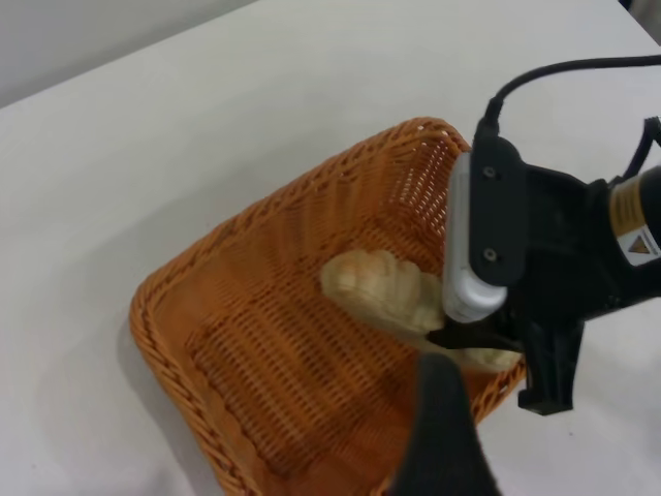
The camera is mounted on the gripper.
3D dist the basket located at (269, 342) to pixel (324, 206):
11.3 cm
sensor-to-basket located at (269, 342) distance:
48.0 cm
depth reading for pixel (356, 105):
61.2 cm
